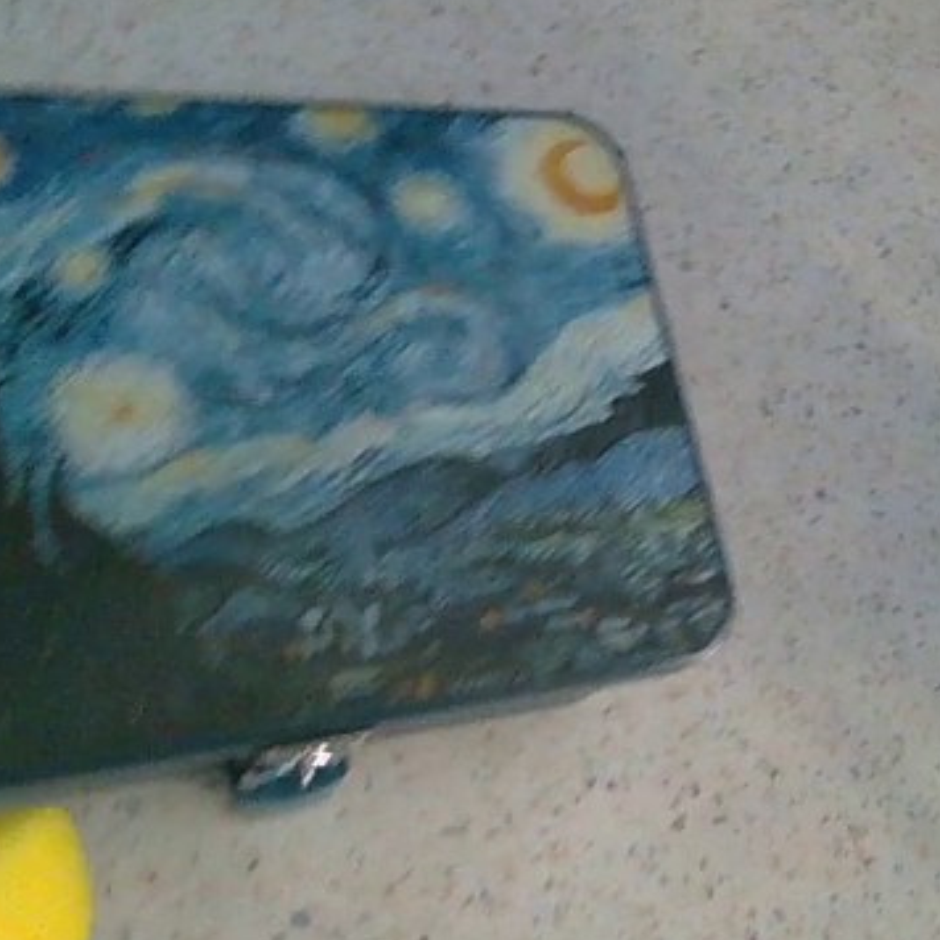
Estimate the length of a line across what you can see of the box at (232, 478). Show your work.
Actual size ≈ 15.0 cm
Edges: (232, 101), (232, 796)
Size in pixels = 796 − 101 = 695 px
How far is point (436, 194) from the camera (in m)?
0.22
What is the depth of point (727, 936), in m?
0.26
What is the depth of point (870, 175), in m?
0.37
